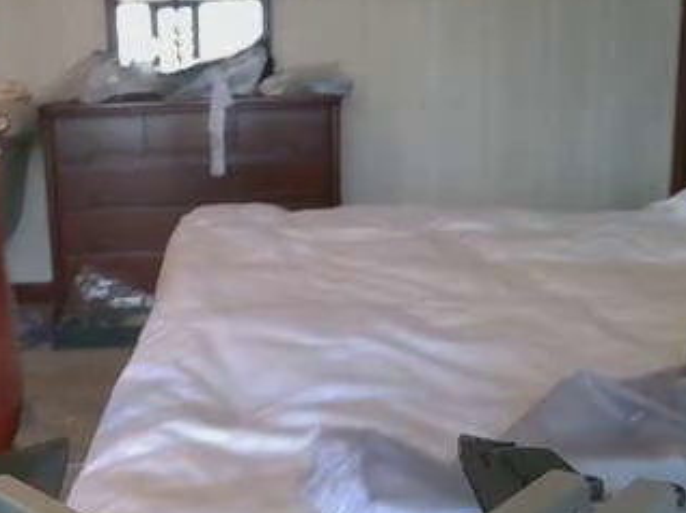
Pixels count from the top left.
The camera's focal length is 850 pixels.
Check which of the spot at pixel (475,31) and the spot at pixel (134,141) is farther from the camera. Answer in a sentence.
Out of the spot at pixel (475,31) and the spot at pixel (134,141), the one further from the camera is the spot at pixel (475,31).
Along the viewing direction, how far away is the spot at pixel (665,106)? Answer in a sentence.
The spot at pixel (665,106) is at a depth of 404 cm.
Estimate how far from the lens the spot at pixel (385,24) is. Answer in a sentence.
The spot at pixel (385,24) lies at roughly 379 cm from the camera.
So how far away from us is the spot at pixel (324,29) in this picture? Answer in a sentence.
The spot at pixel (324,29) has a depth from the camera of 375 cm.
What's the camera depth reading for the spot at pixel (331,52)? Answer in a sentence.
By my estimate, the spot at pixel (331,52) is 378 cm from the camera.
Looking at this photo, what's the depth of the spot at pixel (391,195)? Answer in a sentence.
The spot at pixel (391,195) lies at roughly 394 cm from the camera.
